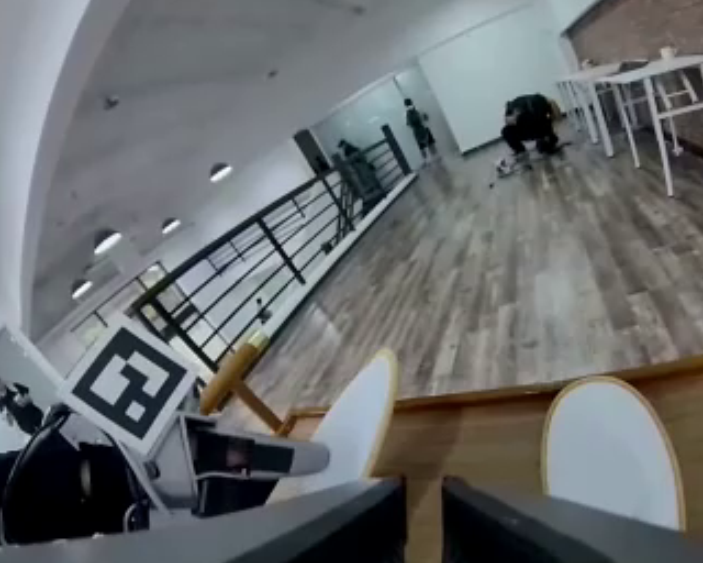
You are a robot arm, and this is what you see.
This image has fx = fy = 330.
> I need to know which of the surface at (260,410) and the surface at (585,302) is farther from the camera. Reply in plain English.
I'd go with the surface at (585,302).
> Could you estimate how much farther the surface at (308,311) is from the camera than the surface at (508,434)? [cm] No need to be exact. Reply in plain English.
Just about 291 cm.
> Work out whether the surface at (519,467) or the surface at (543,381) is the more distant one. Reply in plain English.
The more distant is the surface at (543,381).
> Please determine how far apart the surface at (585,302) and the surface at (495,172) are. [cm] No need to be exact. Reply in plain English.
I'd say 315 cm.
